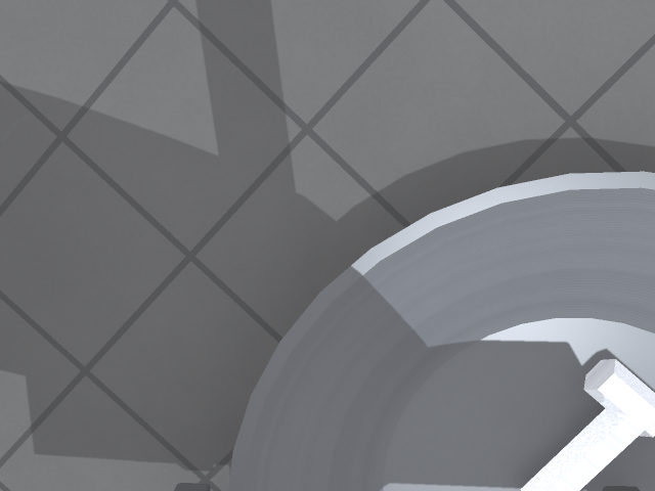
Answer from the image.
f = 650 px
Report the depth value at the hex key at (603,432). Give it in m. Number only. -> 0.139
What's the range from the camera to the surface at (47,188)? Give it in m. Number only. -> 0.152
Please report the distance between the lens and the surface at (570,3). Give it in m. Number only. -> 0.135
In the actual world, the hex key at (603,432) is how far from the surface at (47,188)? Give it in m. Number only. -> 0.136
